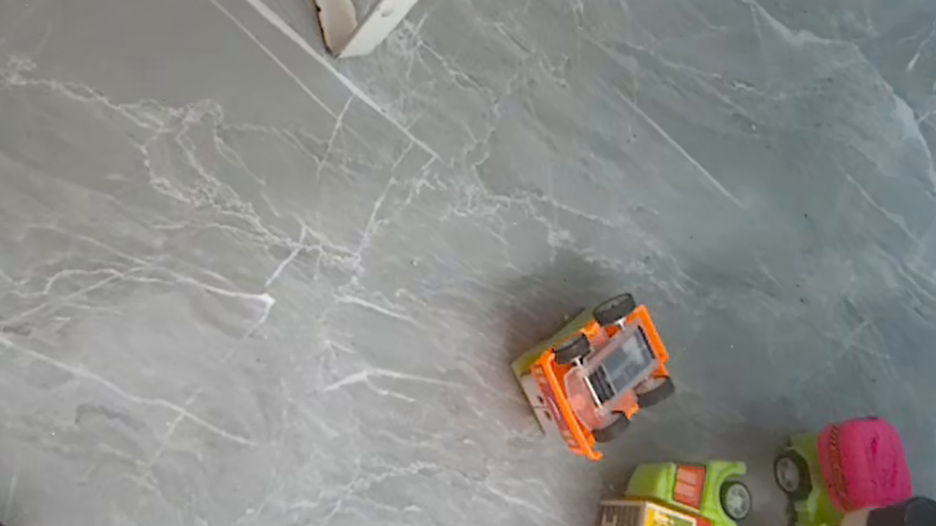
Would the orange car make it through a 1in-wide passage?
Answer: No
